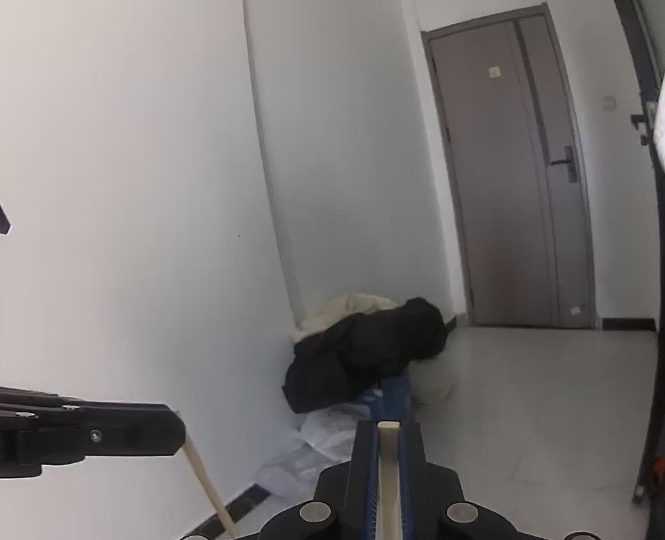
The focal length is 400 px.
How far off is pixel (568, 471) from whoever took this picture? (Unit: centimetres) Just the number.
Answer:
94.0
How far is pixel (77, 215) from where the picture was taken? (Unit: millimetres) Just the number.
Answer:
845
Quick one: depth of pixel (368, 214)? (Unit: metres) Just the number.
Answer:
1.828
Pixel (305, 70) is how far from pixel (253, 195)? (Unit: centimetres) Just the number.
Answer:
65.8
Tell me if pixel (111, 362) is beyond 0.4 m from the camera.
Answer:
yes
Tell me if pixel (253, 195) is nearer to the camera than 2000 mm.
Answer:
yes
